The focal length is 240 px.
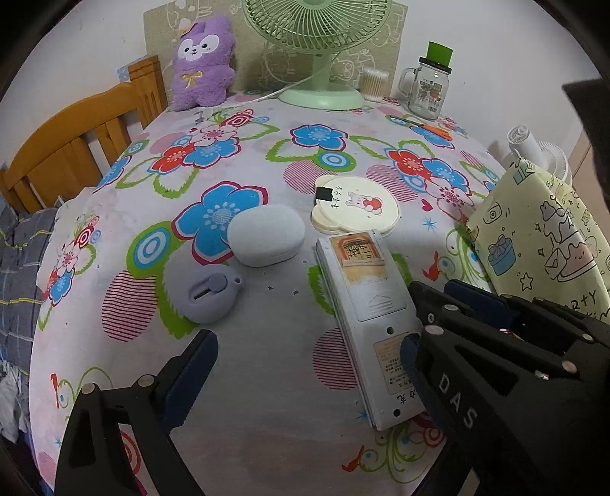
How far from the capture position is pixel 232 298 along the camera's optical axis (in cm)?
13.8

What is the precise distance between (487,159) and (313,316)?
457 millimetres

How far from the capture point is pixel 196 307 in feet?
0.42

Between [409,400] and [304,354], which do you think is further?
[304,354]

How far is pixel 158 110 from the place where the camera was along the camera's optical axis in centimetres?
37.2

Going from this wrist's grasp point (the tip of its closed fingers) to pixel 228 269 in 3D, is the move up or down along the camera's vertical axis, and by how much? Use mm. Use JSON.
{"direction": "up", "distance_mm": 33}

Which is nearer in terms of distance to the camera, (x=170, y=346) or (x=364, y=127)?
(x=170, y=346)

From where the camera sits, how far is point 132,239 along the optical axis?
166 mm

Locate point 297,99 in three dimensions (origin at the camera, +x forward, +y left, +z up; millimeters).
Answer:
(344, 19, 300)

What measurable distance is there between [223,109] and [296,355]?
419 mm

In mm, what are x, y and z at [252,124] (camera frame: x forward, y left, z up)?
(289, 80, 206)

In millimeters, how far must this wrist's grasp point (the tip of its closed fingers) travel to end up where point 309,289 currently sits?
29

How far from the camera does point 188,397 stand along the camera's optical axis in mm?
74

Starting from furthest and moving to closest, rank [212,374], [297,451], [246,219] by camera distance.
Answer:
[246,219], [212,374], [297,451]

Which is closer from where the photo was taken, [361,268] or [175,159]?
[361,268]

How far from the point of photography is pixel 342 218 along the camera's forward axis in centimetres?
17.8

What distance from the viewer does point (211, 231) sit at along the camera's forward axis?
173mm

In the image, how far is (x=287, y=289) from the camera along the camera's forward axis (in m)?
0.15

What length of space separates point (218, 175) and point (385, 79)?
43.2 centimetres

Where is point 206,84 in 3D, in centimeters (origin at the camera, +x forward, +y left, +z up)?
(31.1, 19.2, 34.4)

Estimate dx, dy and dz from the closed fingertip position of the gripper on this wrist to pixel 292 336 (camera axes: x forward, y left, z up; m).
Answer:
(0.003, 0.008, -0.006)

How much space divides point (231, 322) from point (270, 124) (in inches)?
11.27

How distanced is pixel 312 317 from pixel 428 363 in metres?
0.09

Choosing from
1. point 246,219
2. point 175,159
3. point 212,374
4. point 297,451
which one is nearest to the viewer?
point 297,451

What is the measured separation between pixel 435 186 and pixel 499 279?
0.440 feet

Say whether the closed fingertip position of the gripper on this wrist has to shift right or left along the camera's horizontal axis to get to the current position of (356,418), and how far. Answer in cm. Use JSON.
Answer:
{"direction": "right", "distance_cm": 2.7}

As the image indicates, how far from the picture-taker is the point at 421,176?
9.44 inches
